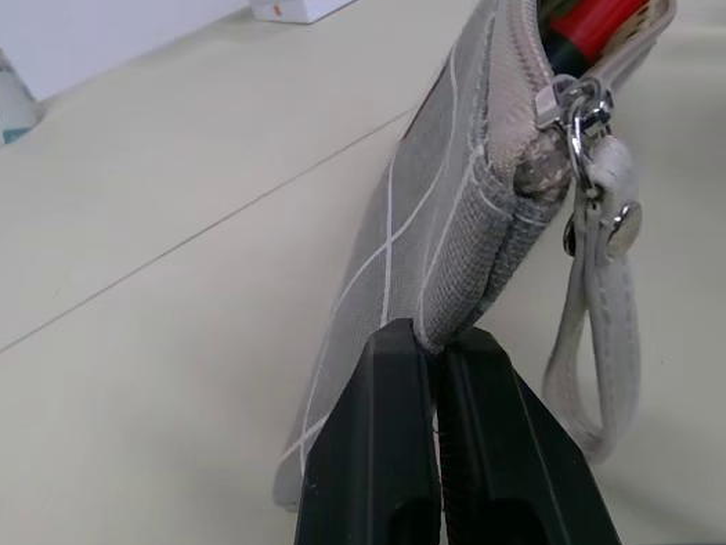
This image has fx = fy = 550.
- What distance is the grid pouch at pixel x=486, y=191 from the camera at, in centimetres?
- About 6.8 cm from the camera.
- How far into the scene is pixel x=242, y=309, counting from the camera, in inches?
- It's roughly 8.3 in from the lens.
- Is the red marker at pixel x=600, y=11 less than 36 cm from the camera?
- Yes.
